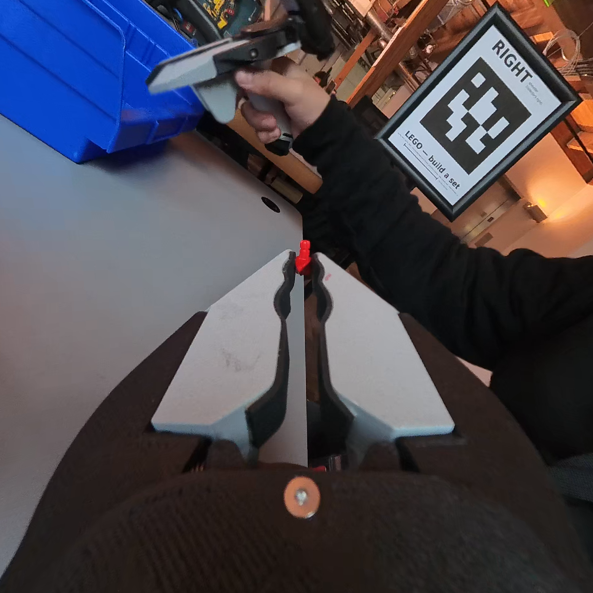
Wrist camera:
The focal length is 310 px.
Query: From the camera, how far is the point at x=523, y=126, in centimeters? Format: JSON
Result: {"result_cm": 57.4}
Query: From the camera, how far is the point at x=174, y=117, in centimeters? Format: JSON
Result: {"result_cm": 29.9}
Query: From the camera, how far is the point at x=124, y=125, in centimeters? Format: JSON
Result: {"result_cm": 22.0}
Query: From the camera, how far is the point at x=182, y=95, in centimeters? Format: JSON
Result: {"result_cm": 36.6}
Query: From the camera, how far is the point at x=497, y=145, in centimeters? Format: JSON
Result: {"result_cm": 59.0}
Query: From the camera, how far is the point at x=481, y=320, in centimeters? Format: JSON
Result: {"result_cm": 36.1}
